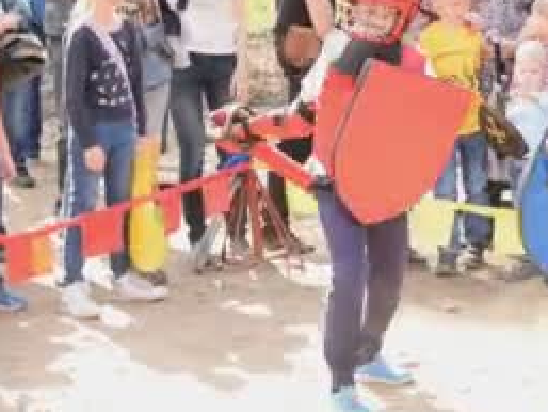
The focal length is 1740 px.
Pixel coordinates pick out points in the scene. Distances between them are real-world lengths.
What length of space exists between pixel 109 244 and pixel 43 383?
1.29 meters

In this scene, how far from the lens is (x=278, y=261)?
9157 millimetres

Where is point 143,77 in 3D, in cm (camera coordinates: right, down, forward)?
(-64, -63, 856)

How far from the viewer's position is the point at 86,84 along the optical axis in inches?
313

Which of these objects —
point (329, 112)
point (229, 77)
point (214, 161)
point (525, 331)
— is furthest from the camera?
point (214, 161)

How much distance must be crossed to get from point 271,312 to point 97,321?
2.65ft

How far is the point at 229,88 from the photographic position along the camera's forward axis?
919cm

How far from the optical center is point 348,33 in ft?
20.2

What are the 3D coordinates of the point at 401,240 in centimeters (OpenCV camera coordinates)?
(47, 13, 643)

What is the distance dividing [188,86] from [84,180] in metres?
1.10

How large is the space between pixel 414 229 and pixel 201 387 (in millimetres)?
2642

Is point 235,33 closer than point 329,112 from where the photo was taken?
No

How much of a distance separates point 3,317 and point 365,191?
8.75ft

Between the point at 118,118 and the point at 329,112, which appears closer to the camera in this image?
the point at 329,112

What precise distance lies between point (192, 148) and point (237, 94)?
36 cm

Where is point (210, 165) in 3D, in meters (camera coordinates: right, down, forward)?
(-0.44, -0.28, 11.91)

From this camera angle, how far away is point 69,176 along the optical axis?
8314 millimetres

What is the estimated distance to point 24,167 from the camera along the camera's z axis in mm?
11391

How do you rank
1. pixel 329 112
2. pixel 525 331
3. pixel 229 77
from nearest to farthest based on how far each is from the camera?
pixel 329 112
pixel 525 331
pixel 229 77

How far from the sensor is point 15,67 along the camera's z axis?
864cm

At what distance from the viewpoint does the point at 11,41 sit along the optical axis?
8626 millimetres

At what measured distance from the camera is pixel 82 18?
7.96 metres
